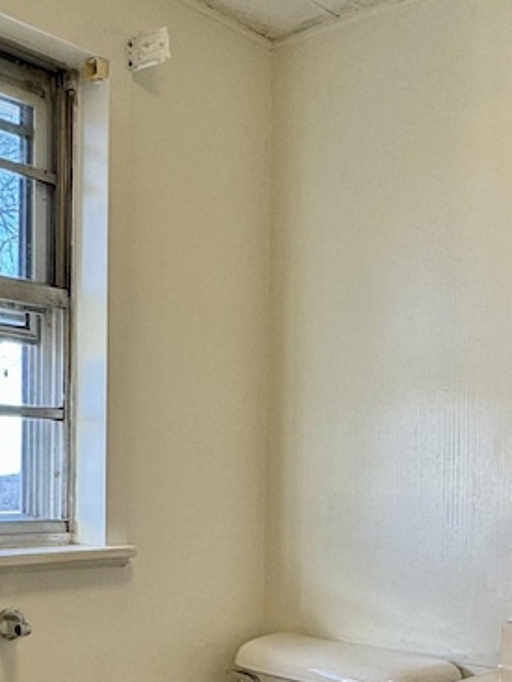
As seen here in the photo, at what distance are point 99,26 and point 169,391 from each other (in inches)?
27.1

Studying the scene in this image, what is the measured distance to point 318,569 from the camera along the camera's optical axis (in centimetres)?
205

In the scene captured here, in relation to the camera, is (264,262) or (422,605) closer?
(422,605)

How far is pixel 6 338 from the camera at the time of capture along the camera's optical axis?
1.83 m

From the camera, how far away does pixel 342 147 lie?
7.05ft

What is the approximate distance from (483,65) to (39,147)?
86cm

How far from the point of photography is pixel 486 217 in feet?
6.18

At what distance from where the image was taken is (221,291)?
2127 mm

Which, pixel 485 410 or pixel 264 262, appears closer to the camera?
pixel 485 410

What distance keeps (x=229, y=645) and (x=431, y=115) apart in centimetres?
119

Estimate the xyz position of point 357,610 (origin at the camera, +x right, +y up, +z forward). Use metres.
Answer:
(0.21, -0.57, 1.97)

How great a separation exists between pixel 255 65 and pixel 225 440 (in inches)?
33.0

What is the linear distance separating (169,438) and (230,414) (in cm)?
19

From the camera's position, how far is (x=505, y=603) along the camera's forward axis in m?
1.74

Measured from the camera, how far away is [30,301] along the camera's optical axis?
1855 millimetres

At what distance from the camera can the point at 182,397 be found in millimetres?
2009

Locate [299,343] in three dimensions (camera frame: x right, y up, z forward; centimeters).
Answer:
(10, -1, 217)

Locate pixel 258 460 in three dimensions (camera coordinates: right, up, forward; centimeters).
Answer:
(1, -27, 217)

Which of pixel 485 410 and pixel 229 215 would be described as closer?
pixel 485 410

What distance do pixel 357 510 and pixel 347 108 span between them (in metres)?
0.86

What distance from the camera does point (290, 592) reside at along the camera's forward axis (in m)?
2.10
